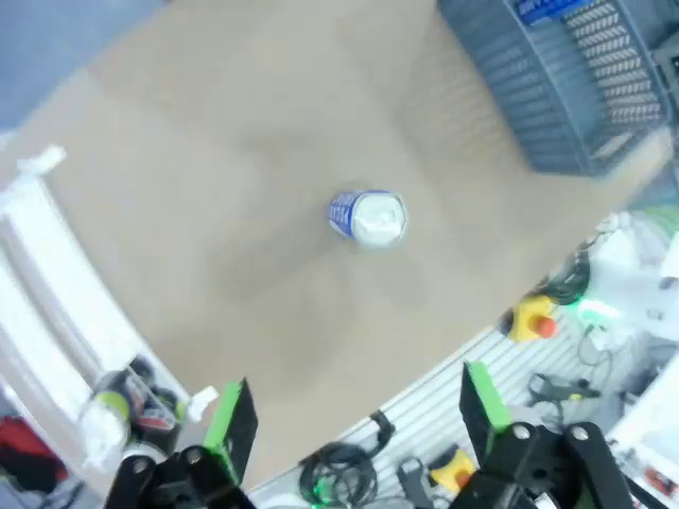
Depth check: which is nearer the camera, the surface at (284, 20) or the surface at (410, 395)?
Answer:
The surface at (284, 20).
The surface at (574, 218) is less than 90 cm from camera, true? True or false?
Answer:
True.
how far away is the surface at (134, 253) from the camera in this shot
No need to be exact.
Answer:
~40 cm.
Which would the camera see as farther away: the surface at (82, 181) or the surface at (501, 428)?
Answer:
The surface at (82, 181).
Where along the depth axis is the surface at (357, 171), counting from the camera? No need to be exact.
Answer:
~44 cm.
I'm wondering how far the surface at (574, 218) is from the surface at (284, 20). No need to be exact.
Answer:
~50 cm.
